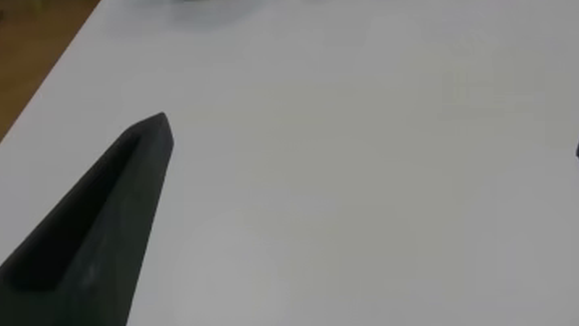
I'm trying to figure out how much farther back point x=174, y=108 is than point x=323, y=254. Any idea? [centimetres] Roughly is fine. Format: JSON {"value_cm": 11}
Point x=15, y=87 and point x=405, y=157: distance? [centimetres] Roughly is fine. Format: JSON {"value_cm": 187}
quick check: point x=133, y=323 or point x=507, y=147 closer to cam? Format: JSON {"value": "point x=133, y=323"}
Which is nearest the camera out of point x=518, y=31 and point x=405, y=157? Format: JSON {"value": "point x=405, y=157"}
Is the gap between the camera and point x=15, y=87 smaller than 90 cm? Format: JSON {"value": false}
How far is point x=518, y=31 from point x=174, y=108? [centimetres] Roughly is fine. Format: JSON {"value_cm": 27}
